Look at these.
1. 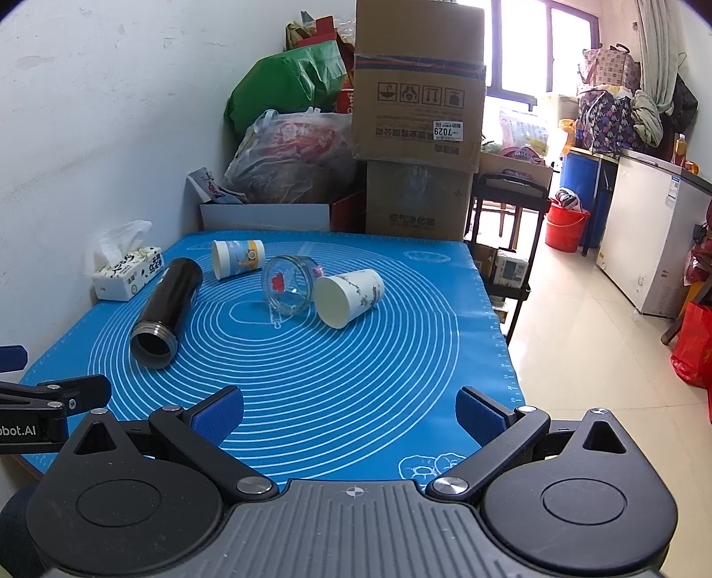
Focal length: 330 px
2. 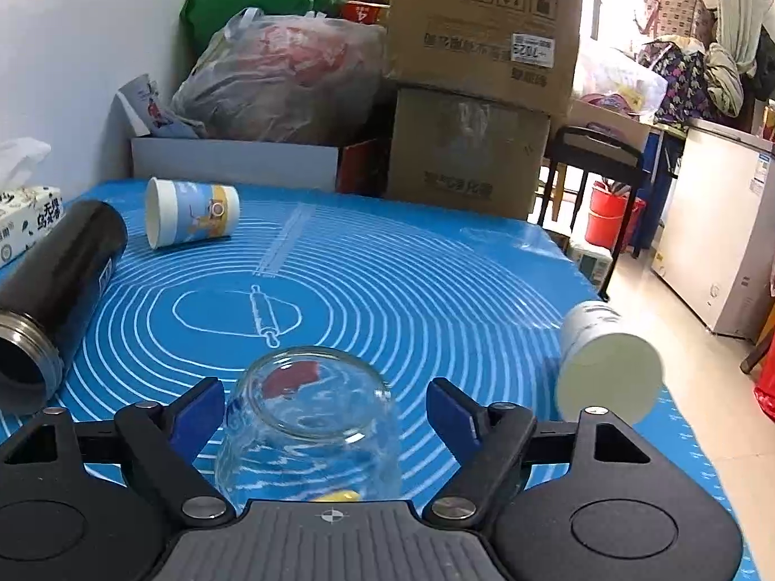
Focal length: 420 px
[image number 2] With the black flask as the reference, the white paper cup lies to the right in the picture.
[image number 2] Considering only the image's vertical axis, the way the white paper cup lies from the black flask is up.
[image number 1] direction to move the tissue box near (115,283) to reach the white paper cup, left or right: right
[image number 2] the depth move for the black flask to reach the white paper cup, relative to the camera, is farther
